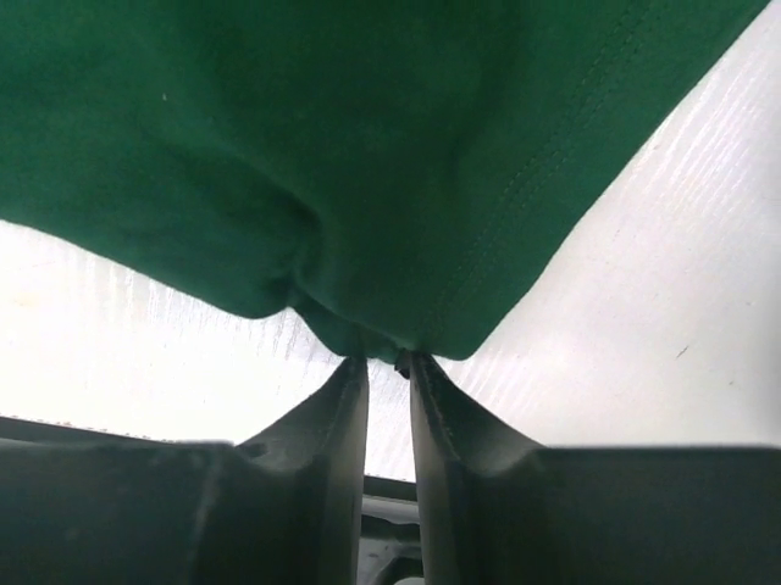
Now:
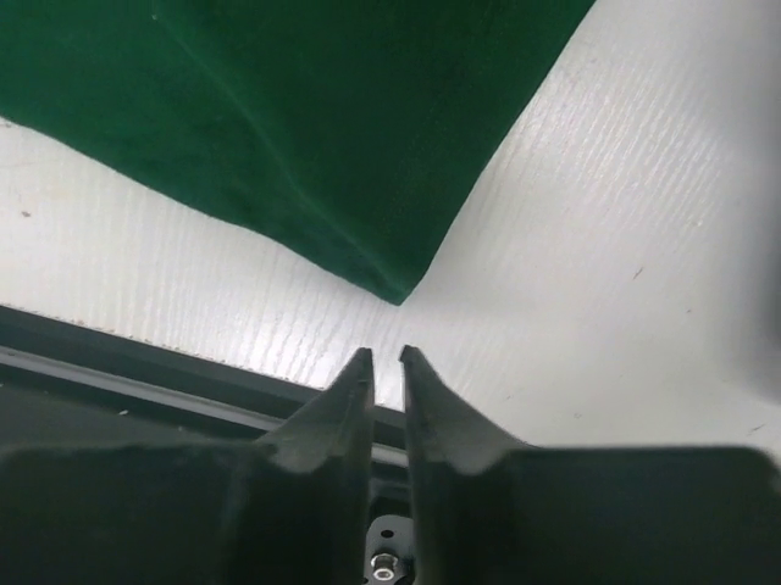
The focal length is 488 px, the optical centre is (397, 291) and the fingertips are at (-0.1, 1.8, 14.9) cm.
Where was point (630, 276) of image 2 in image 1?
[674, 354]
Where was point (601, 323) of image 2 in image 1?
[638, 397]
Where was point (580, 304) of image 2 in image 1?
[619, 381]
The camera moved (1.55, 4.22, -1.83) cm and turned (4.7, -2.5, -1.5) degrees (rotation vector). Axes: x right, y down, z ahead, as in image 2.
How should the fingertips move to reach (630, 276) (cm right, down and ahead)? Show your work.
Same point in image 1: (674, 354)
Lens distortion: small
Corrected for the turn = (674, 354) rotated by (-4.7, 2.5, 1.5) degrees = (705, 405)
Shift in y = 405 - 276 = 129 px
Pixels from centre = 405 - 291 = 114 px
Depth = (focal length * move down - pixels from centre * move ahead) / shift = (488 * 4.22 - 114 * (-1.83)) / 129 = (2059.36 - (-208.62)) / 129 = 2267.98 / 129 = 17.6 cm
Right of the camera = (x - centre x) * depth / focal length = (630 - 397) * 17.6 / 488 = 8.4 cm
Down from the camera = (y - centre y) * depth / focal length = (276 - 291) * 17.6 / 488 = -0.5 cm
Offset = (right, down, depth) - fingertips = (8.4, -0.5, 17.6) - (-0.1, 1.8, 14.9) = (8.5, -2.3, 2.7) cm
Between the fingers? no
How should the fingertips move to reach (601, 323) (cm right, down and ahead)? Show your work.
Same point in image 1: (638, 397)
Lens distortion: small
Corrected for the turn = (638, 397) rotated by (-4.7, 2.5, 1.5) degrees = (667, 450)
Shift in y = 450 - 323 = 127 px
Pixels from centre = 450 - 291 = 159 px
Depth = (focal length * move down - pixels from centre * move ahead) / shift = (488 * 4.22 - 159 * (-1.83)) / 127 = (2059.36 - (-290.97)) / 127 = 2350.33 / 127 = 18.5 cm
Right of the camera = (x - centre x) * depth / focal length = (601 - 397) * 18.5 / 488 = 7.7 cm
Down from the camera = (y - centre y) * depth / focal length = (323 - 291) * 18.5 / 488 = 1.2 cm
Offset = (right, down, depth) - fingertips = (7.7, 1.2, 18.5) - (-0.1, 1.8, 14.9) = (7.8, -0.6, 3.6) cm
Between the fingers? no
